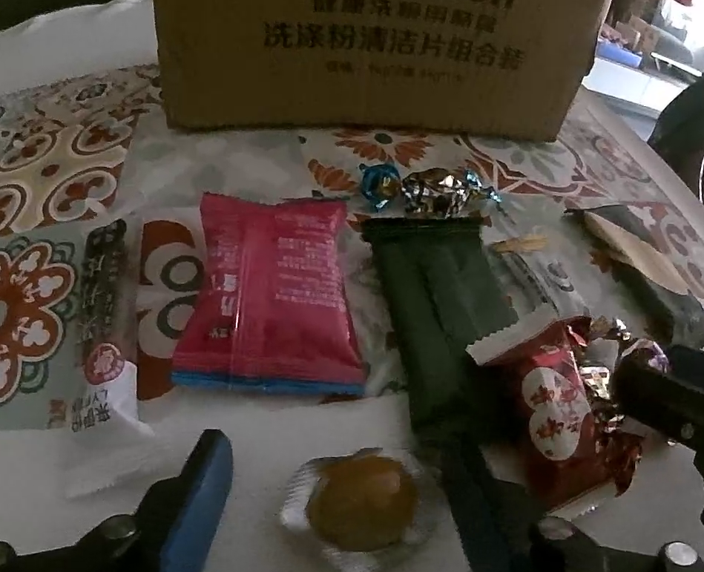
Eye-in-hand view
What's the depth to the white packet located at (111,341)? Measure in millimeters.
121 mm
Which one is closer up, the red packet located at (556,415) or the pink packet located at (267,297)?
the red packet
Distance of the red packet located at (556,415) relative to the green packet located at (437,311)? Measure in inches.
2.1 in
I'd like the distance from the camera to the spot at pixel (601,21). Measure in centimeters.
19.2 cm
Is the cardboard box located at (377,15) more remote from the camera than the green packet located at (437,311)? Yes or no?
yes
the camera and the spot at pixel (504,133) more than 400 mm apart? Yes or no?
no
